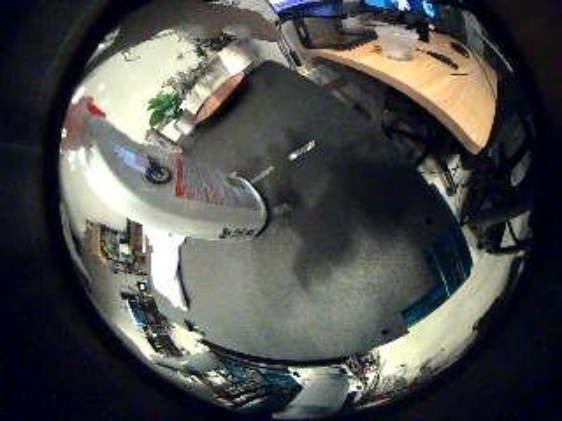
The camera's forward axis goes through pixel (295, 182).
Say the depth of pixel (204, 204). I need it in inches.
3.6 inches
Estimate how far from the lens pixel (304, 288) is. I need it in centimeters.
11.9 centimeters
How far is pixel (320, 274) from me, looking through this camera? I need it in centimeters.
12.0 centimeters
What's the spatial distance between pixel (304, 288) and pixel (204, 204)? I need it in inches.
5.3 inches
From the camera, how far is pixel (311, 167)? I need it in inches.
6.8 inches
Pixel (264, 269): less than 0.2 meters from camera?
Yep
